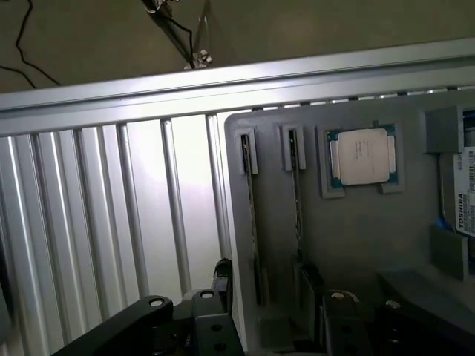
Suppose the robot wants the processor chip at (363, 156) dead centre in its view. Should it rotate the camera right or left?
right
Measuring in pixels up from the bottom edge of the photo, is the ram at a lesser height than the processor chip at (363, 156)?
yes
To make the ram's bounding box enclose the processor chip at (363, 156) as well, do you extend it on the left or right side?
right
